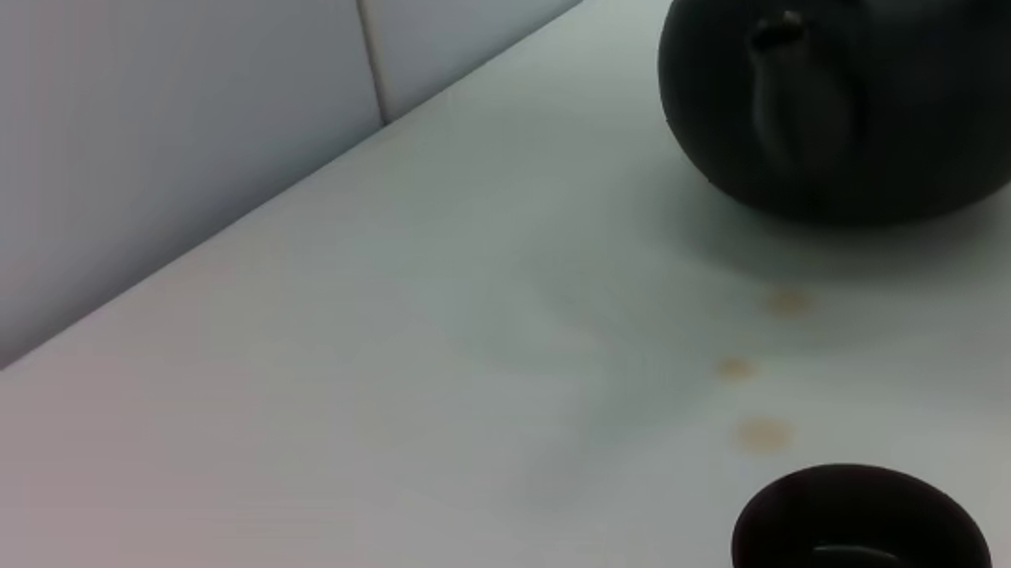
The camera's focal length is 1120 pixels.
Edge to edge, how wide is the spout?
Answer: approximately 2.8 cm
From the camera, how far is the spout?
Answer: approximately 32.3 cm
